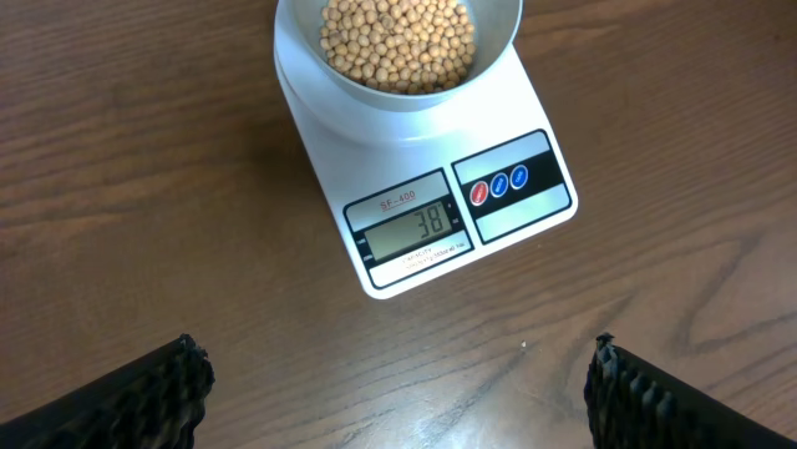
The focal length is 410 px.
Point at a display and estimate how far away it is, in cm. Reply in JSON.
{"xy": [421, 225], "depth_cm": 25.1}
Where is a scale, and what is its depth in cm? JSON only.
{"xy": [438, 200], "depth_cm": 25.3}
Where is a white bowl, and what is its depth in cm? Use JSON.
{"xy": [493, 39], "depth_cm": 22.4}
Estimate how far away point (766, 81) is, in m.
0.309
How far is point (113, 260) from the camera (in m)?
0.249
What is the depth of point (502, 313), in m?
0.266
